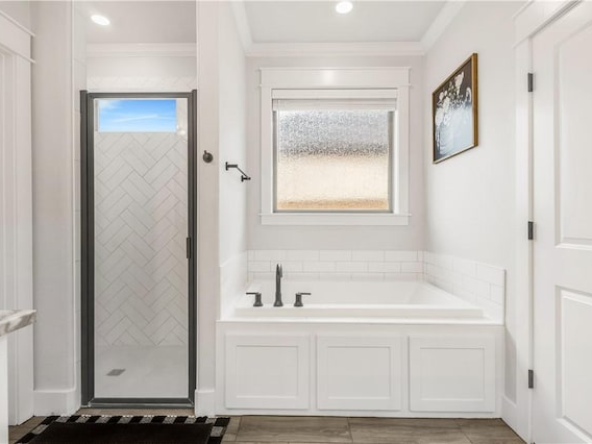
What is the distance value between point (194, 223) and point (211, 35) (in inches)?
41.3

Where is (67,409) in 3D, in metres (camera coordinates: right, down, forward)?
(-1.28, 1.05, 2.20)

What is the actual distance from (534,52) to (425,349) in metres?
1.58

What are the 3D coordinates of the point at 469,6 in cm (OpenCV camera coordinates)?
(109, -136, 248)

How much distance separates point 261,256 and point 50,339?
1.60 m

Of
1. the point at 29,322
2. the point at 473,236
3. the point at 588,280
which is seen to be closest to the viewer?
the point at 29,322

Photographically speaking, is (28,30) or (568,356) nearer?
(568,356)

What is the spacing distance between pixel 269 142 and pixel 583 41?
222cm

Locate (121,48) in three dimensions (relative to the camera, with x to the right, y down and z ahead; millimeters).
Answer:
(-1402, -1393, 3152)

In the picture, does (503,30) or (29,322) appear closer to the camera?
(29,322)

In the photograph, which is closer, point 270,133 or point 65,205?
point 65,205

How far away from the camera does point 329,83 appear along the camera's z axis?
10.7 ft

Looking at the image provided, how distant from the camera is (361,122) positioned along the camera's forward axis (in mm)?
3421

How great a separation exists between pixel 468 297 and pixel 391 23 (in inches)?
79.8

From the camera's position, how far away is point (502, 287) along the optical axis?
212 cm

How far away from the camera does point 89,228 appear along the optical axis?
2335 millimetres

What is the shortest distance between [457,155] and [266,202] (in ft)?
4.98

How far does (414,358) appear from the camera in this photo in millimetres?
2164

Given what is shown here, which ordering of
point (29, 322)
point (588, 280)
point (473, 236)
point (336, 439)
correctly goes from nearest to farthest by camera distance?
1. point (29, 322)
2. point (588, 280)
3. point (336, 439)
4. point (473, 236)

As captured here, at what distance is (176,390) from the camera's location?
7.85ft

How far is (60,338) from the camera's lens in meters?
2.21

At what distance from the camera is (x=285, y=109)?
10.9 ft

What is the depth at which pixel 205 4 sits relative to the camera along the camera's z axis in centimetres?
216
